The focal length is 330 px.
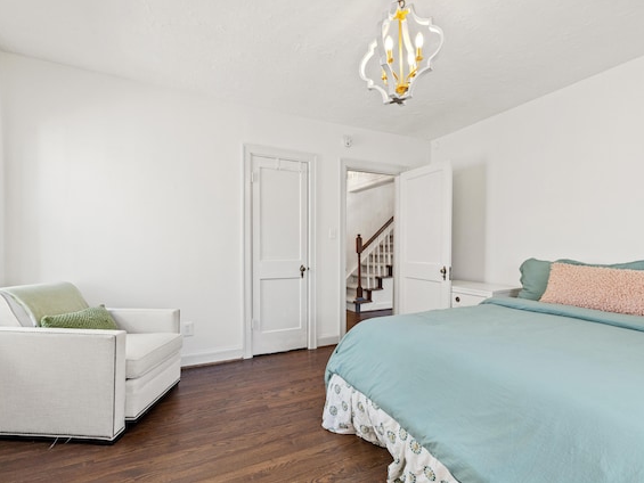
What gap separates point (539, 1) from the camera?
6.04ft

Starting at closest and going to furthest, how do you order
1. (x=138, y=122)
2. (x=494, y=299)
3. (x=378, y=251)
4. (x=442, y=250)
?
1. (x=494, y=299)
2. (x=138, y=122)
3. (x=442, y=250)
4. (x=378, y=251)

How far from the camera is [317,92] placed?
299 centimetres

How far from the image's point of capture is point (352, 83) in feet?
9.25

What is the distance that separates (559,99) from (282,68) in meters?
2.42

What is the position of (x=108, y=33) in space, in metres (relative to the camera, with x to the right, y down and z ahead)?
(-1.42, -1.38, 2.21)

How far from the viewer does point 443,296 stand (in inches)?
132

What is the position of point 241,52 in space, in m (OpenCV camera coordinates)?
(-0.58, -1.36, 2.39)

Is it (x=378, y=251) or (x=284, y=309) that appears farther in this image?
(x=378, y=251)

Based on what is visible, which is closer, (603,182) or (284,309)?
(603,182)

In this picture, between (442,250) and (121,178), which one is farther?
(442,250)

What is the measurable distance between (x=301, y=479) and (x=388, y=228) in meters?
4.85

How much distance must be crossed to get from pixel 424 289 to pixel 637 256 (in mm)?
1759

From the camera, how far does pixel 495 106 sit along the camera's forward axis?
3.24m

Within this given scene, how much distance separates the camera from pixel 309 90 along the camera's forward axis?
2.95m

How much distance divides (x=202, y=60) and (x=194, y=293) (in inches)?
76.9

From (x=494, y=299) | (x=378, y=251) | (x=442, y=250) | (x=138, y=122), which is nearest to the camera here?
(x=494, y=299)

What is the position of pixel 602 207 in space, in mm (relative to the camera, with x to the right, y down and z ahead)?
(2238, -268, 2602)

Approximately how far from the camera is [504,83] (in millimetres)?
2783

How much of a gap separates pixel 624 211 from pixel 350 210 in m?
4.58

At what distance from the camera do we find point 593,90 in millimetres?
2642

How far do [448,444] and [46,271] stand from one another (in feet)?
9.82

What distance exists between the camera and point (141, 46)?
92.2 inches
